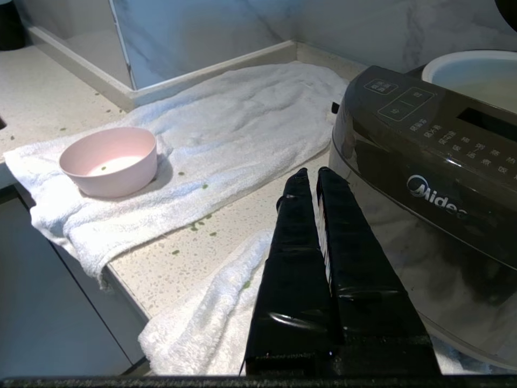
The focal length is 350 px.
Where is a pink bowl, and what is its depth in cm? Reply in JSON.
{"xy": [123, 151], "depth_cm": 49.7}
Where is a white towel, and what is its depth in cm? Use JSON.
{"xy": [243, 125], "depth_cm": 58.5}
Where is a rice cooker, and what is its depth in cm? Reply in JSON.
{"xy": [482, 152], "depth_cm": 19.7}
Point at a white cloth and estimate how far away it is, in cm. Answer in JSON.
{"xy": [193, 338], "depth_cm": 30.0}
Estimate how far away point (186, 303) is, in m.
0.332
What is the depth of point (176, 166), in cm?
49.4
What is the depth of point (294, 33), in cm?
80.1
